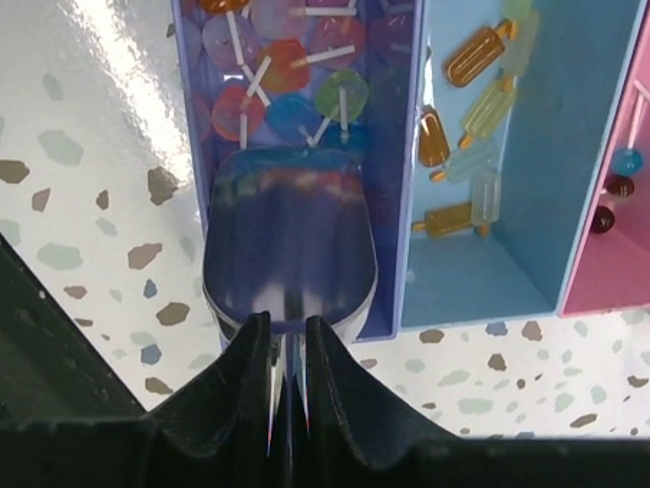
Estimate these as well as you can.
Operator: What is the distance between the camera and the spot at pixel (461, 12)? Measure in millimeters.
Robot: 244 mm
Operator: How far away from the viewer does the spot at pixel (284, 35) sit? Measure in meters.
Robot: 0.228 m
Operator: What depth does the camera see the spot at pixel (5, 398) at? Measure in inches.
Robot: 12.0 in
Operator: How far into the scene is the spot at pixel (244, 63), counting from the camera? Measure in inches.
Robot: 9.1 in
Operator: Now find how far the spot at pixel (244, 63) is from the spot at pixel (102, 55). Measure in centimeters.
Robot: 5.9 cm
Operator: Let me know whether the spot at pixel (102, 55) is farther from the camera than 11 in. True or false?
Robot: false
